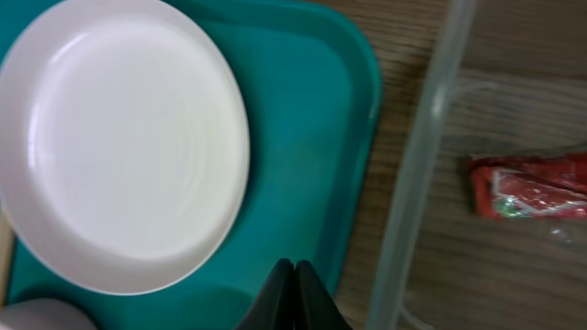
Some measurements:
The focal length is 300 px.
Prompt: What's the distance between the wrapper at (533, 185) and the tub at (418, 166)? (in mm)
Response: 58

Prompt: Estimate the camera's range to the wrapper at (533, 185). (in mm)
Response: 159

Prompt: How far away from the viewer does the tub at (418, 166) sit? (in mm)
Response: 176

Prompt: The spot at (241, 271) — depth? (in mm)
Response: 202

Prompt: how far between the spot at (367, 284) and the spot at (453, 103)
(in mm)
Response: 118

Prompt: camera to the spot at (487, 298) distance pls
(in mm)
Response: 172

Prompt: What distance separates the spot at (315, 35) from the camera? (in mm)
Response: 179

